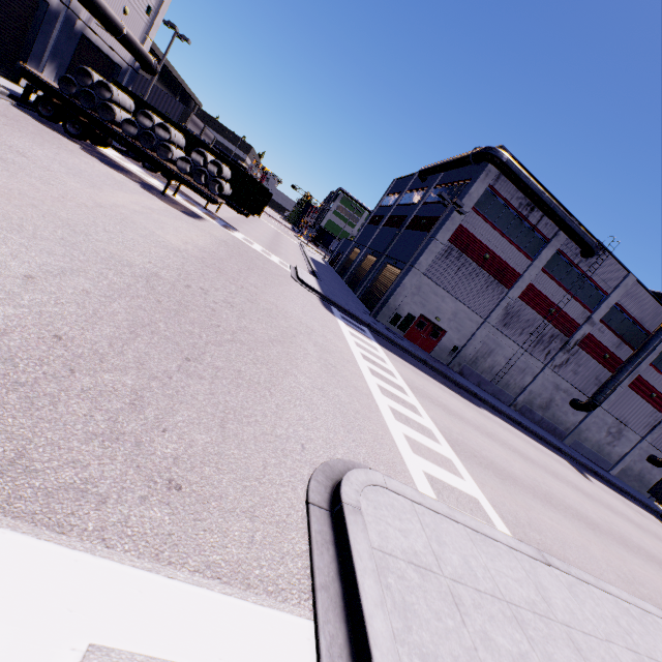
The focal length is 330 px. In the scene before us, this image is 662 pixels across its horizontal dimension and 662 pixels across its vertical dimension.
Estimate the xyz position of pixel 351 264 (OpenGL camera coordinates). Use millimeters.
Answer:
(2592, 8573, -42531)

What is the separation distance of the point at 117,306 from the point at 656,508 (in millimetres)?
48427

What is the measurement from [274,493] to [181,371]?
95.5 inches

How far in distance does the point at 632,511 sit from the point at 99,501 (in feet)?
105

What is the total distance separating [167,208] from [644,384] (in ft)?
141

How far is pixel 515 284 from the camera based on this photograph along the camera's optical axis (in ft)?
87.4

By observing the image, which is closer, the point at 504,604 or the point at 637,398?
the point at 504,604

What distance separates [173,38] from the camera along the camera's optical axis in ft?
92.8

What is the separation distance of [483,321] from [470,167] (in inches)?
487

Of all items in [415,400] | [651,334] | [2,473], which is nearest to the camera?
[2,473]

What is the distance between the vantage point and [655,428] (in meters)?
34.0

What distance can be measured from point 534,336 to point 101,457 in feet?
106

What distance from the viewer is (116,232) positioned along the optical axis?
883cm

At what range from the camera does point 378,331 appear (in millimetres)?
21594

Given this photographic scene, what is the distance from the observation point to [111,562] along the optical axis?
2596 millimetres

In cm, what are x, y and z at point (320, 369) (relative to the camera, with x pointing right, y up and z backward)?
(-30, -108, -924)

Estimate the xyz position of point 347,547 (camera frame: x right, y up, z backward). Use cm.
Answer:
(19, -256, -391)

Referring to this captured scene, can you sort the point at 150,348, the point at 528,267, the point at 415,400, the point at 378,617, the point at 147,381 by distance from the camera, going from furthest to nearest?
the point at 528,267
the point at 415,400
the point at 150,348
the point at 147,381
the point at 378,617

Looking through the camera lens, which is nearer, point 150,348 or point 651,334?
point 150,348

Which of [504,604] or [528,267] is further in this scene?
[528,267]

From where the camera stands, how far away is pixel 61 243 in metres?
6.49

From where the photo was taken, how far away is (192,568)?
2912 millimetres

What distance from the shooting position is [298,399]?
6.89m
